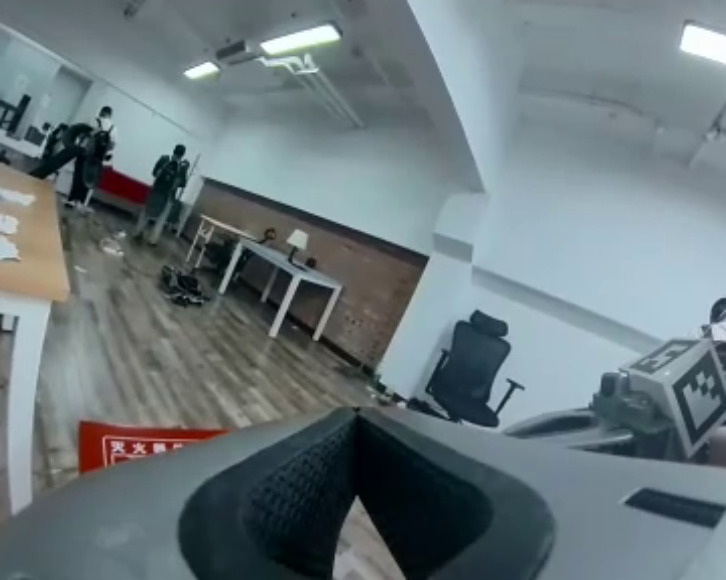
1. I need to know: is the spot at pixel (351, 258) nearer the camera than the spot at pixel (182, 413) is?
No.
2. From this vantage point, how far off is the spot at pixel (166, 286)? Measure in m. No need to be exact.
Somewhere near 2.8 m.
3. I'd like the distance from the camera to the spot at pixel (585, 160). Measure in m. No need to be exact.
2.4 m or so.
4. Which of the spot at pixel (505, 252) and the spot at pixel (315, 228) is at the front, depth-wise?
That's the spot at pixel (505, 252).
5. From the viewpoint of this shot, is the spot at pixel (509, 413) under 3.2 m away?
Yes.
